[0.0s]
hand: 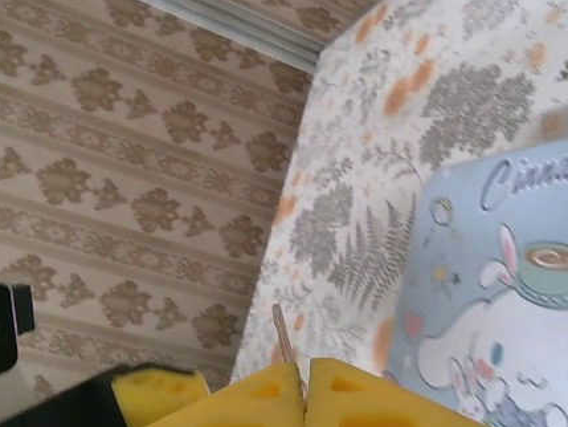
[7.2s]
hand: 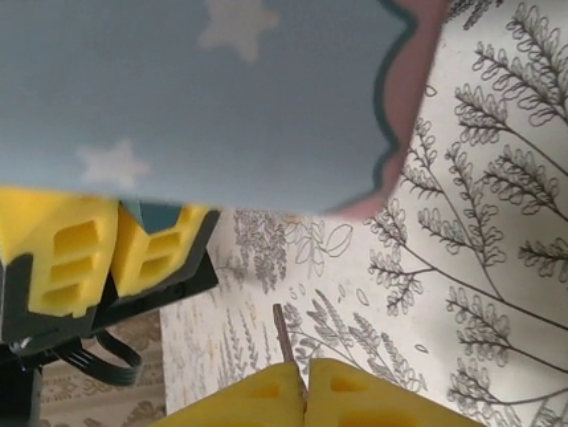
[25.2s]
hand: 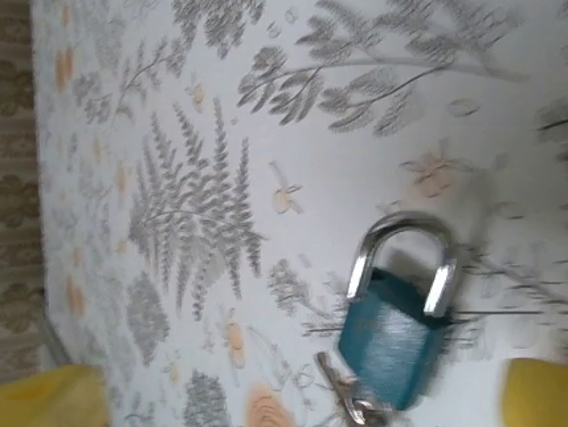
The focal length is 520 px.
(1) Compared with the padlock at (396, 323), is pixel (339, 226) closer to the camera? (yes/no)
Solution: no
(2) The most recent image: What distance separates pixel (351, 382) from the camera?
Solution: 148 millimetres
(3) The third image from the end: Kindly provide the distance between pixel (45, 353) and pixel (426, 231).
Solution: 633 millimetres
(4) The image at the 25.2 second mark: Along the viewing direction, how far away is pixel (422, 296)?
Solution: 118 millimetres
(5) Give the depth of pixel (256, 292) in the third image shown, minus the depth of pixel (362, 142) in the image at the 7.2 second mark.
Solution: 137 millimetres
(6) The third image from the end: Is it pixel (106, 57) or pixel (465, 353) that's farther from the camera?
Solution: pixel (106, 57)
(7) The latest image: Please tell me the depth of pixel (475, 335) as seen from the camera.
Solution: 110 millimetres
